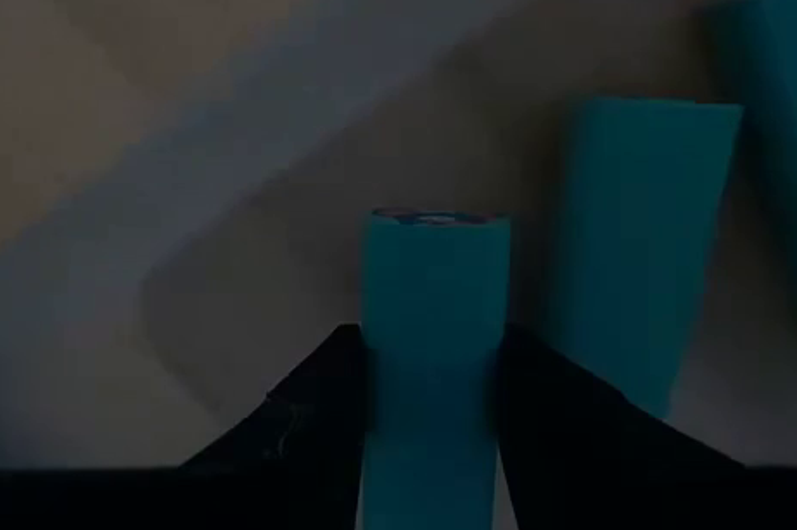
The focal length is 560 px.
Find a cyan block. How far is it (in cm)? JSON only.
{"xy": [650, 151], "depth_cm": 8.8}
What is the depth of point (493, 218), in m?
0.094
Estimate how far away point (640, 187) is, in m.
0.090
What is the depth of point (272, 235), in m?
0.121
